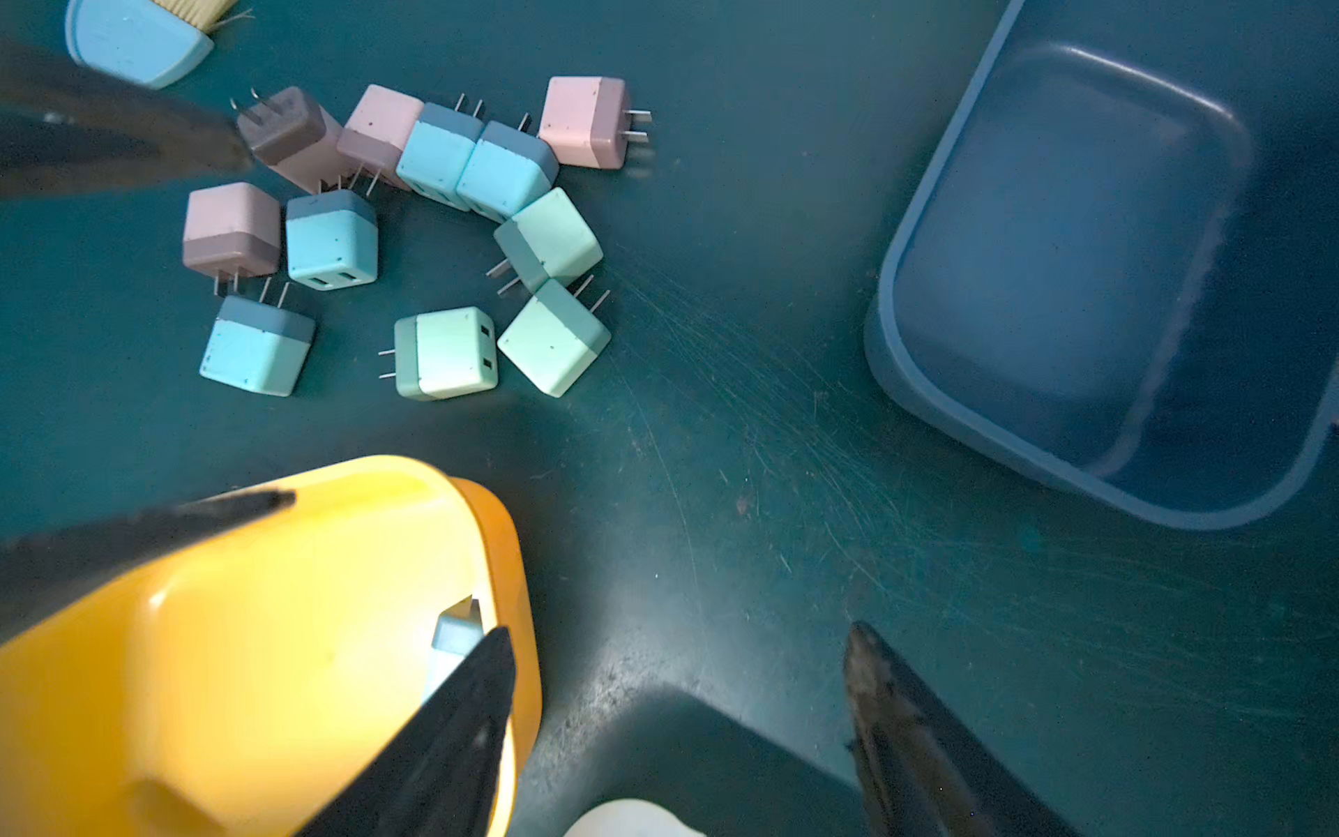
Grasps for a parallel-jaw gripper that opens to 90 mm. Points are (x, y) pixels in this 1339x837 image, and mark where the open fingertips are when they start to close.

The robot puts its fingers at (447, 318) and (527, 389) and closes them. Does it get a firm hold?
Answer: No

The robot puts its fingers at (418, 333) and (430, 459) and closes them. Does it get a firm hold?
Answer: No

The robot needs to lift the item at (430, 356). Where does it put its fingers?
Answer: [[457, 421], [458, 304]]

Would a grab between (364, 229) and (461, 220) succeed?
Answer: No

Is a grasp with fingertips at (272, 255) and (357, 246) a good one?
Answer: No

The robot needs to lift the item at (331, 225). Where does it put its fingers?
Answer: [[300, 286], [393, 268]]

